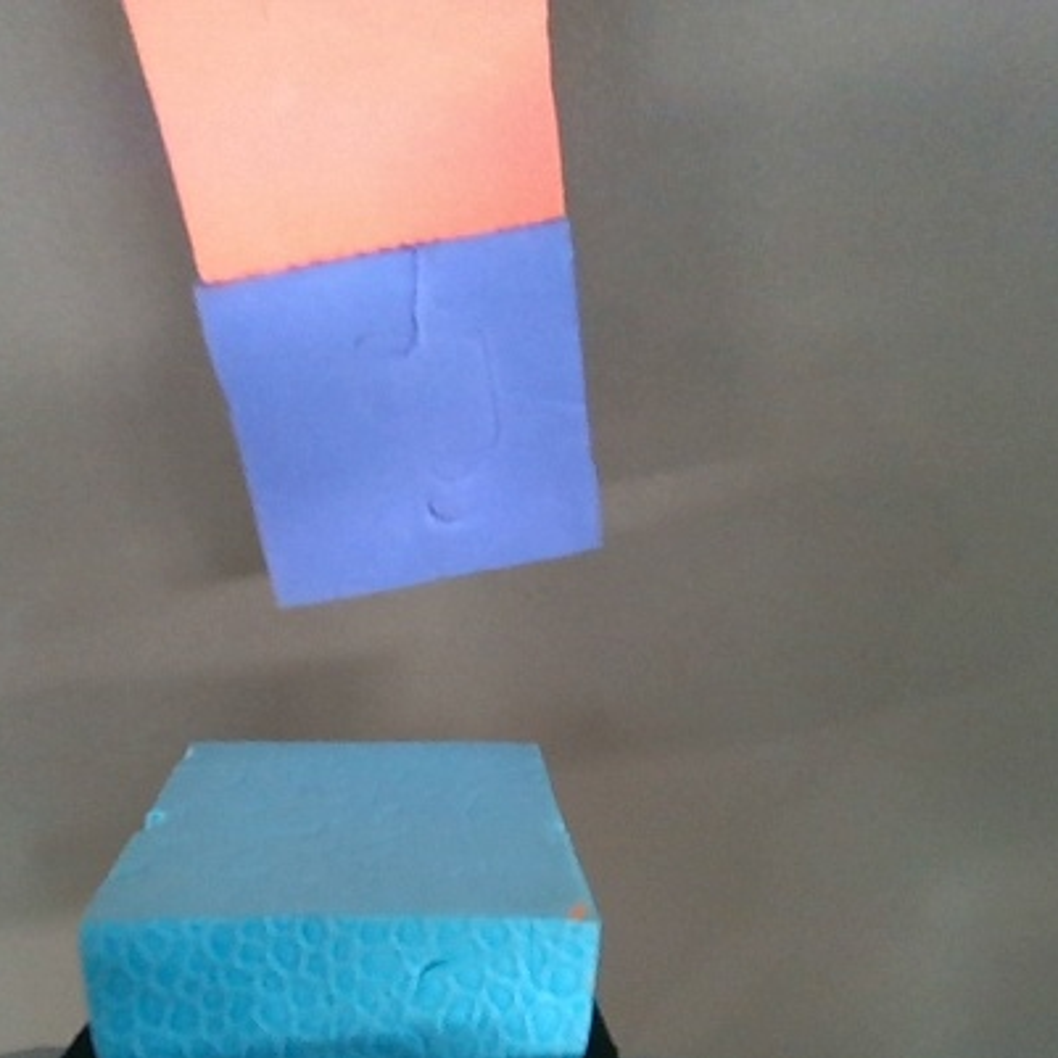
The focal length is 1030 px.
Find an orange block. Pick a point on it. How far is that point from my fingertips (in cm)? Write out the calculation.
Where the fingertips would meet: at (358, 1031), depth ≈ 16.4 cm
Orange block: at (336, 130), depth ≈ 15.1 cm
Ahead = object depth - fingertip depth = 15.1 - 16.4 = -1.3 cm
Right of the fingertips ≈ -0.2 cm
Down from the fingertips ≈ -13.9 cm
Total distance = √(ahead² + right² + down²) = √((-1.3)² + (-0.2)² + (-13.9)²) = 14.0 cm
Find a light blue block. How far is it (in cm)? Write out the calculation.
Position in the image: (341, 943)
Opposite edges: (88, 1003), (589, 1003)
Size in pixels = 589 - 88 = 501 px
Physical size ≈ 5.7 cm
Depth = focal length · physical size / size in pixels = 1030 · 5.7 / 501 = 11.7 cm
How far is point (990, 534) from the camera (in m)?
0.26
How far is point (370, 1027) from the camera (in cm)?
11.6
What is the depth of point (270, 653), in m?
0.26
